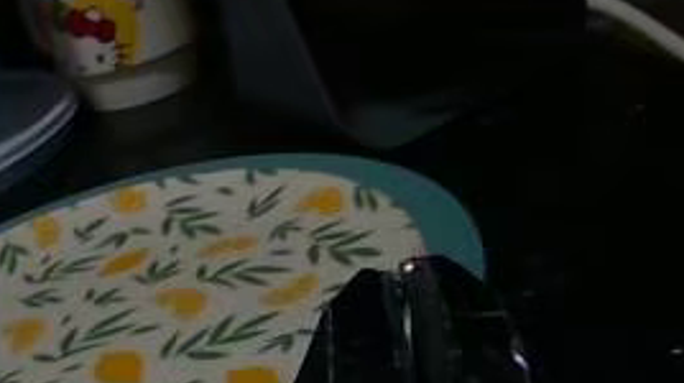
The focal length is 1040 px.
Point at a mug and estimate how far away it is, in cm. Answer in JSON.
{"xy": [105, 6], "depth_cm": 53.2}
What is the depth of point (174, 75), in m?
0.56
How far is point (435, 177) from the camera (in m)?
0.38
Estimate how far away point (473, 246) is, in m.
0.29
